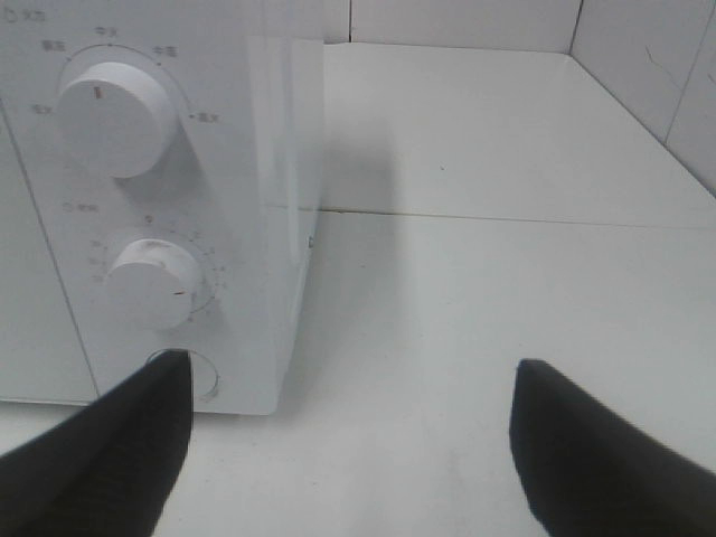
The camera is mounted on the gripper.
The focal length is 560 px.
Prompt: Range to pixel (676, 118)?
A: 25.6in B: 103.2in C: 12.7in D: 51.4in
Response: A

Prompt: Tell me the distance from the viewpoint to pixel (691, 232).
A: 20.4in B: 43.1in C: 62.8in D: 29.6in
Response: A

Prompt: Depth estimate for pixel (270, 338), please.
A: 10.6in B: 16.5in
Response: A

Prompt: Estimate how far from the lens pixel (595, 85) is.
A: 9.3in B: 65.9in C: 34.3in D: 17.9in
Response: C

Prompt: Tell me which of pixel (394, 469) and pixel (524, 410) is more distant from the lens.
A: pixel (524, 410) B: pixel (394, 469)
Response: B

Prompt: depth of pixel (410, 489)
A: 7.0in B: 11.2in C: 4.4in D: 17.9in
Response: B

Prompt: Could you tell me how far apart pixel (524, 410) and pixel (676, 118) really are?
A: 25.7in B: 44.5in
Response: A

